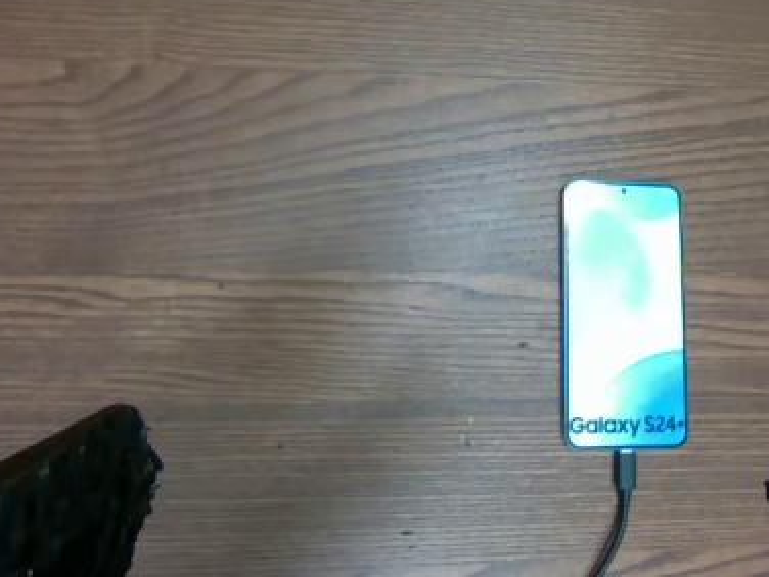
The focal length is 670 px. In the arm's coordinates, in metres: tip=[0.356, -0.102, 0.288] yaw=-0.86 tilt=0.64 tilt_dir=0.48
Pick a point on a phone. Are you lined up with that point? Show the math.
Phone: at (622, 232)
Where the gripper would land if lowered straight down: (385, 352)
Gap right in the image ≈ 0.141 m
Gap up in the image ≈ 0.074 m
Image right, in the arm's axes = (cos(yaw), sin(yaw)) = (cos(-0.86), sin(-0.86)) = (0.652, -0.758)
Image up, in the arm's axes = (-sin(yaw), cos(yaw)) = (0.758, 0.652)
Move = gap right × image right + gap up × image up = 0.141 × (0.652, -0.758) + 0.074 × (0.758, 0.652) = (0.148, -0.059) m
Goal = tip + move = (0.356, -0.102) + (0.148, -0.059) = (0.504, -0.161) m
Length of the move = √(0.148² + (-0.059)²) = 0.159 m
Lined up (within 0.02 m)? 0.159 ≥ 0.02, so no
